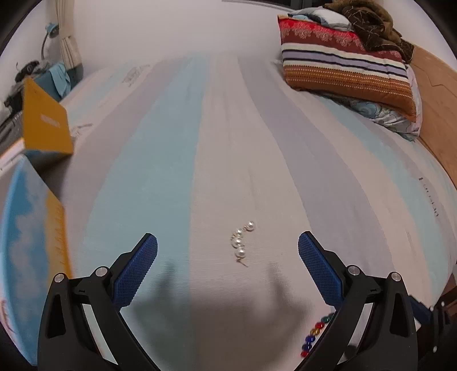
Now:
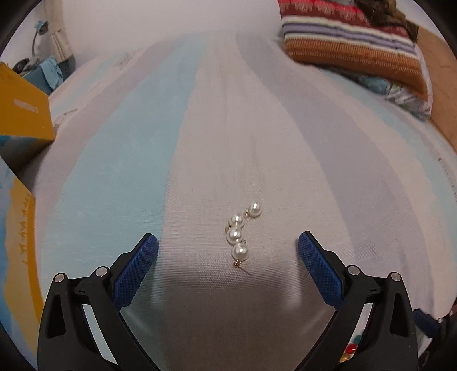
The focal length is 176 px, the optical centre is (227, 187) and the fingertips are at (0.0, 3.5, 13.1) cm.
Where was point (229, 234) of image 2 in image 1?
[233, 241]
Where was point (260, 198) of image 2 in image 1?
[254, 218]
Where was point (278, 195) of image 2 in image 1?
[267, 216]
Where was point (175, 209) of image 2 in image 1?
[197, 222]
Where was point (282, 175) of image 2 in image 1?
[271, 201]
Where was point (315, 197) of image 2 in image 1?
[294, 218]
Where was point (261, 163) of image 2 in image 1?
[255, 191]
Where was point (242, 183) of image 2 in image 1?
[241, 207]
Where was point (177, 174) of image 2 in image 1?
[196, 198]
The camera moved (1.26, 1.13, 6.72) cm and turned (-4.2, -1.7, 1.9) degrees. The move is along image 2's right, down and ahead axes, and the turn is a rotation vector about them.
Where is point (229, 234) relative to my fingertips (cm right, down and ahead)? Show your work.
Same point in image 1: (233, 241)
Lens distortion: small
Without the rotation = (233, 241) rotated by (4.2, 1.7, -1.9) degrees = (240, 227)
Parallax in x = 240 − 229 = 11 px
Pixels from centre = 240 − 227 = 13 px
Depth = (focal length × move right − pixels from centre × move ahead) / parallax = (176 × 1.26 − 13 × 6.72) / 11 = (221.76 − 87.36) / 11 = 134.4 / 11 = 12.2 cm
Right of the camera = (x − centre x) × depth / focal length = (229 − 227) × 12.2 / 176 = 0.1 cm
Down from the camera = (y − centre y) × depth / focal length = (234 − 187) × 12.2 / 176 = 3.3 cm
From the fingertips = (right, down, depth) − fingertips = (0.1, 3.3, 12.2) − (0.0, 3.5, 13.1) = (0.1, -0.2, -0.9) cm
If I closed now, would that point be between the fingertips? yes
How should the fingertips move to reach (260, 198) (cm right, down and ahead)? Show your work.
Same point in image 1: (254, 218)
Lens distortion: small
Without the rotation = (254, 218) rotated by (4.2, 1.7, -1.9) degrees = (260, 204)
Parallax in y = 204 − 198 = 6 px, too small to triangulate
Depth ≈ 14.4 cm
Right of the camera = (x − centre x) × depth / focal length = (260 − 227) × 14.4 / 176 = 2.7 cm
Down from the camera = (y − centre y) × depth / focal length = (198 − 187) × 14.4 / 176 = 0.9 cm
From the fingertips = (right, down, depth) − fingertips = (2.7, 0.9, 14.4) − (0.0, 3.5, 13.1) = (2.7, -2.6, 1.3) cm
If I closed now, would that point be between the fingertips? no
